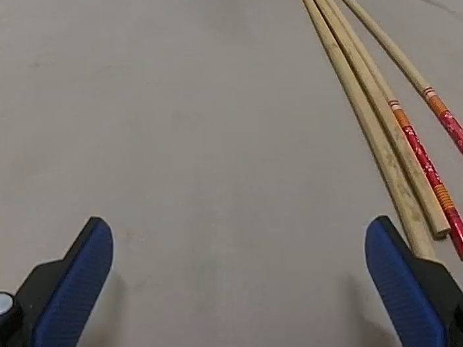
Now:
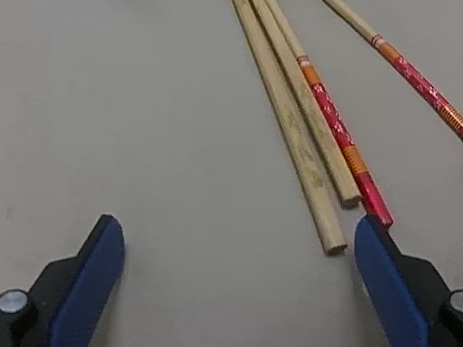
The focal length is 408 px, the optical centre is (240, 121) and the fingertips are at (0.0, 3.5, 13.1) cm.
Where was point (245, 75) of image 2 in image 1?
[337, 114]
